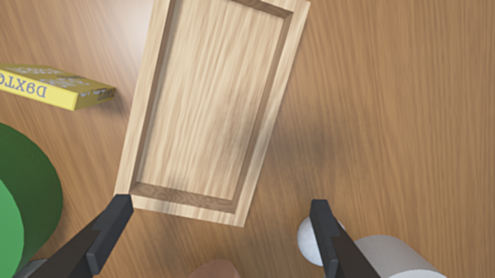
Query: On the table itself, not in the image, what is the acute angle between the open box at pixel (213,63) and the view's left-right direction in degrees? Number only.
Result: 74
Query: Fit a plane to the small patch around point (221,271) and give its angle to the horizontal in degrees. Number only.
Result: 90
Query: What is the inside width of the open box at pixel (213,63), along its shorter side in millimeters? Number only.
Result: 72
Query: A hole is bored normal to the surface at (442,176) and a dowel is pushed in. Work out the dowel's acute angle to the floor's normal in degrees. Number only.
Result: 0
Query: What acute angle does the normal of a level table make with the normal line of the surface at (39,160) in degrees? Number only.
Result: 90
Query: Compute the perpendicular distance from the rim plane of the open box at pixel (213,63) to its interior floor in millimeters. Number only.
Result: 23
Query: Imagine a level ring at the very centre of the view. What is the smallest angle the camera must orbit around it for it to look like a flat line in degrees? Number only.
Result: 75
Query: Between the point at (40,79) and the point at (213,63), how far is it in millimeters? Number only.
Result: 99
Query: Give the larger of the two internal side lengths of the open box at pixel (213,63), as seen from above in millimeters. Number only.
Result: 138
